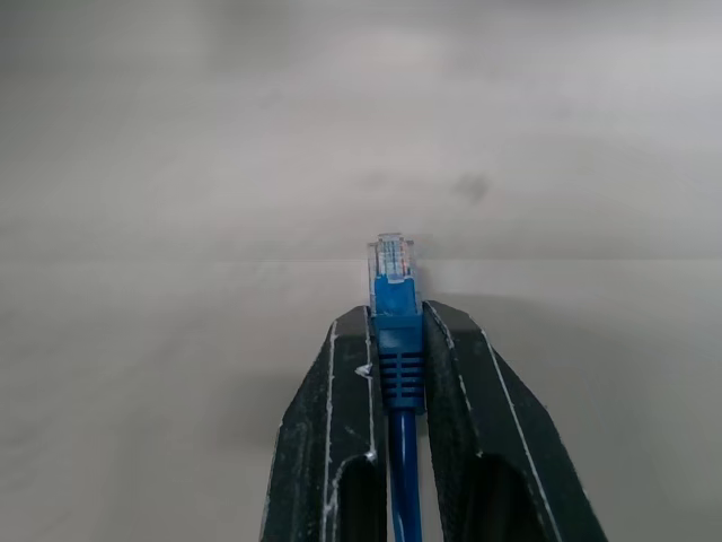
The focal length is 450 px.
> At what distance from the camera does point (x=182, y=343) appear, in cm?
roughly 10.0 centimeters
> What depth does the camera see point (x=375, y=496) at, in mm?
roughly 59 millimeters
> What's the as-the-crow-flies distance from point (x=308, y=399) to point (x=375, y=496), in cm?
roughly 1.7 centimeters
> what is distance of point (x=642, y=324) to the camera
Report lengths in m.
roughly 0.105 meters
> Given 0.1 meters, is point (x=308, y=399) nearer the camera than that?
yep
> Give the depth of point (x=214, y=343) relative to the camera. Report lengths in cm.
roughly 10.0 centimeters
